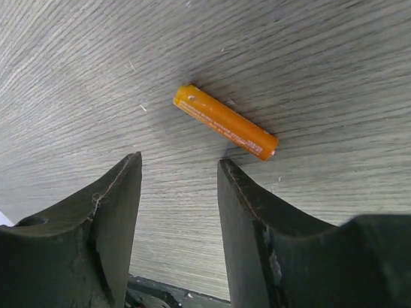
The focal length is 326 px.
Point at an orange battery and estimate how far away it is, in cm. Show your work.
Position in the image: (225, 122)
Endpoints: (177, 90), (274, 152)
Span in the image = √((274 - 177)² + (152 - 90)²) = 115 px
Real span ≈ 4.5 cm
Distance = focal length × real span / span in the image = 326 × 4.5 / 115 = 12.8 cm
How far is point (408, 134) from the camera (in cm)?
9.7
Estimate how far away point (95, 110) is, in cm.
18.0
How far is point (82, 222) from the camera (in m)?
0.074
